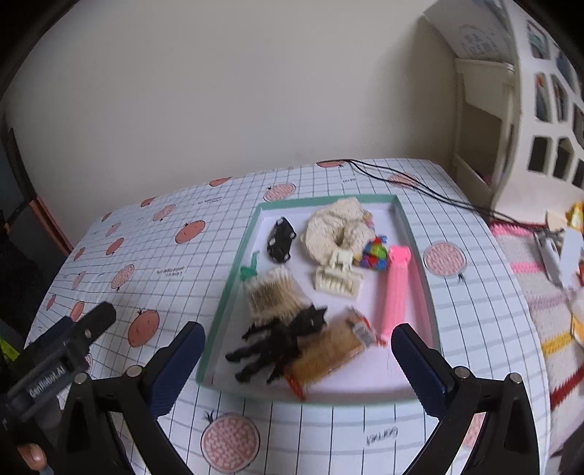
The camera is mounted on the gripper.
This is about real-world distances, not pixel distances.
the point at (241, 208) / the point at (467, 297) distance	413 mm.
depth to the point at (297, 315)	201 mm.
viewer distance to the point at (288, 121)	478 mm.
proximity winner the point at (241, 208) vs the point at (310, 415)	The point at (310, 415).
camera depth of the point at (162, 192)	647 mm.
